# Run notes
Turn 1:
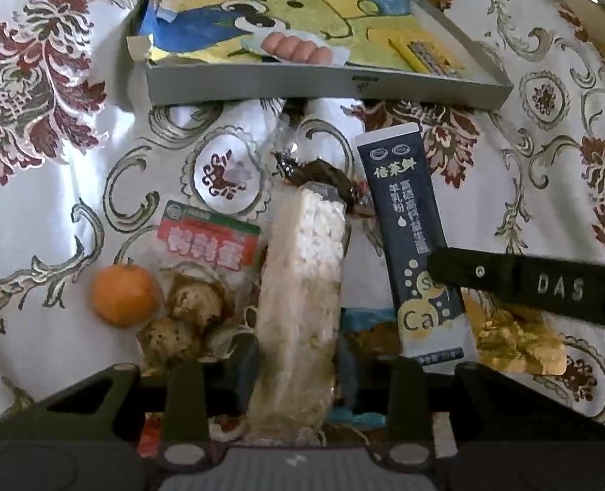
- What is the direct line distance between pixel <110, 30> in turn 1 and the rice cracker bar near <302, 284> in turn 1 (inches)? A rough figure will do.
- 11 inches
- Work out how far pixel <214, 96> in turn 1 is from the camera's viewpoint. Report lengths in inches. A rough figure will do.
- 11 inches
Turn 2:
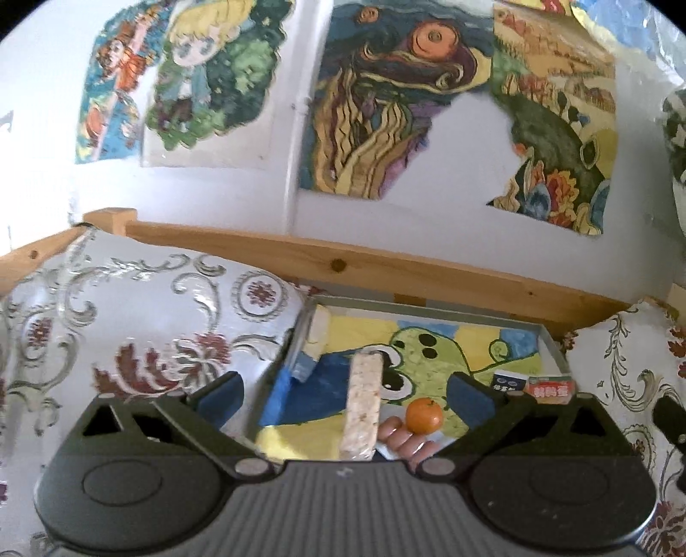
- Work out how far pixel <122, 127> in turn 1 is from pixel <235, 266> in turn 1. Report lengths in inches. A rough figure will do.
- 6 inches
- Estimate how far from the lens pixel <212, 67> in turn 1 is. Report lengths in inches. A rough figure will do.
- 10 inches
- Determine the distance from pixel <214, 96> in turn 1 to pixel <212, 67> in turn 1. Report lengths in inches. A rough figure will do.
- 1 inch
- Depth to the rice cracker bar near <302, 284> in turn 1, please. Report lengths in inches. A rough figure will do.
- 6 inches
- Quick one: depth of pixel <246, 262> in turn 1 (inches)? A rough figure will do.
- 9 inches
